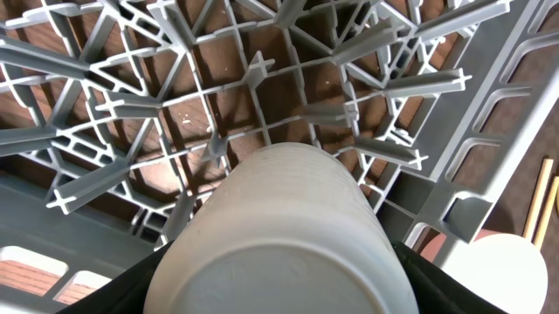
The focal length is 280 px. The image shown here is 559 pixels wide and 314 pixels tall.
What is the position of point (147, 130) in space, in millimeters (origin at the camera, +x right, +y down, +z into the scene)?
(-102, -20, 214)

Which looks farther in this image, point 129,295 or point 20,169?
point 20,169

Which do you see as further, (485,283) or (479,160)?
(479,160)

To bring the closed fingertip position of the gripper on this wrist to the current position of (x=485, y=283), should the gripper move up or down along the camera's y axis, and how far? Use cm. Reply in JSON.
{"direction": "down", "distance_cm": 7.6}

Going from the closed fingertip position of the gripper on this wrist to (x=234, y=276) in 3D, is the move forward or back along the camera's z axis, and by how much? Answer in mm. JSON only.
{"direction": "back", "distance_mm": 31}

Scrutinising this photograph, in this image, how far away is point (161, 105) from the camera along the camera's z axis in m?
0.204

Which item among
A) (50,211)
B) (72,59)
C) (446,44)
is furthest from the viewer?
(446,44)

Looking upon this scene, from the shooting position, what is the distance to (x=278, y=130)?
0.782ft

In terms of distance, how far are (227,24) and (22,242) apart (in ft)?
0.639

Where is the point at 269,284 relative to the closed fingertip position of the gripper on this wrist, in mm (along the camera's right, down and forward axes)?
(-2, -5, -31)

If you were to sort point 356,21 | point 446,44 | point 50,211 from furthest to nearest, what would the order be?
1. point 446,44
2. point 356,21
3. point 50,211

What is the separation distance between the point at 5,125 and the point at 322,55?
0.799 ft

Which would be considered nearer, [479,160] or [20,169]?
[20,169]

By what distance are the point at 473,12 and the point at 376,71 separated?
0.078 meters

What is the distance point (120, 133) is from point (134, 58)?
6.1 centimetres

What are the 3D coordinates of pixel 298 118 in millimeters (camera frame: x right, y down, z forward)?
(14, -32, 234)

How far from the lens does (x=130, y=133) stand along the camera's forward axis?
0.220 meters

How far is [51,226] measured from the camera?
0.611 feet

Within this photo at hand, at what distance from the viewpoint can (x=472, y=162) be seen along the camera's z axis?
10.95 inches

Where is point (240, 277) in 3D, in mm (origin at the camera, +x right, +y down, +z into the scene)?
(-9, 27, 64)

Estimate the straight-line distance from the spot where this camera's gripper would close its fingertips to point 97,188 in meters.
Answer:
0.127

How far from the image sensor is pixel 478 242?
0.779 feet

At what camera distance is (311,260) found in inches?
2.51

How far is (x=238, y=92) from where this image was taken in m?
0.230

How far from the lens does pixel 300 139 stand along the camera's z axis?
243mm

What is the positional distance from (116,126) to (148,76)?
46 millimetres

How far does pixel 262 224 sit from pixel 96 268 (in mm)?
163
